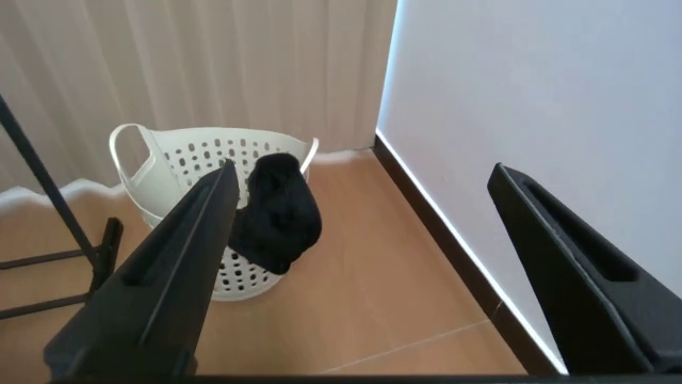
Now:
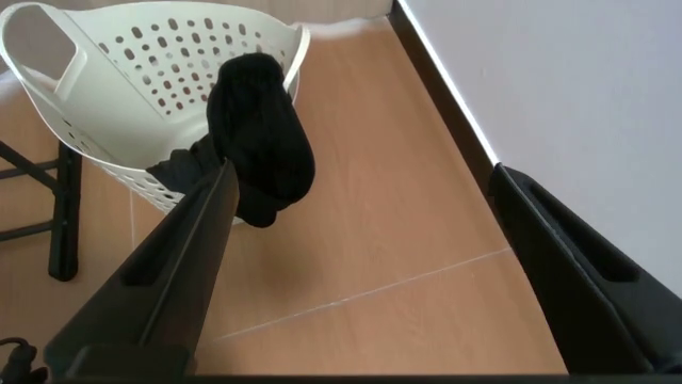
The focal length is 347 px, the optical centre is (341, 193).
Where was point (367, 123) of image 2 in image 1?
[359, 222]
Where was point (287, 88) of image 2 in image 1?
[303, 172]
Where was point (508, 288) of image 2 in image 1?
[492, 356]
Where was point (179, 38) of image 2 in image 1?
[219, 153]
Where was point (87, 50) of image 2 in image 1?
[156, 157]
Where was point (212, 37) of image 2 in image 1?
[244, 152]
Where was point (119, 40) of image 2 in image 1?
[178, 151]
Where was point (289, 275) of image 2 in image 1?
[293, 344]
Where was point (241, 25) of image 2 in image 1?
[266, 143]
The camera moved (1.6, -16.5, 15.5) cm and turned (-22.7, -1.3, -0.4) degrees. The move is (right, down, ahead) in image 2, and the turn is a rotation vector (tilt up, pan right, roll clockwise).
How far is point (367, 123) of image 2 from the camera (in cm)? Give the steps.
Match in image 1: (359, 222)
Lens distortion: small
Without the rotation = (359, 222) rotated by (22.7, 1.3, 0.4) degrees = (368, 81)
Disparity in y = 81 - 123 = -42 px
Pixels from centre = 81 - 193 = -112 px
Depth = (focal length * move down - pixels from centre * move ahead) / disparity = (347 * (-16.5) - (-112) * 15.5) / (-42) = (-5725.5 - (-1736)) / (-42) = -3989.5 / (-42) = 95.0 cm
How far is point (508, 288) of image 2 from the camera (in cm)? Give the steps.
Match in image 1: (492, 356)
Lens distortion: small
Without the rotation = (492, 356) rotated by (22.7, 1.3, 0.4) degrees = (486, 210)
Disparity in y = 210 - 288 = -78 px
Pixels from centre = 210 - 193 = 17 px
Depth = (focal length * move down - pixels from centre * move ahead) / disparity = (347 * (-16.5) - 17 * 15.5) / (-78) = (-5725.5 - 263.5) / (-78) = -5989 / (-78) = 76.8 cm
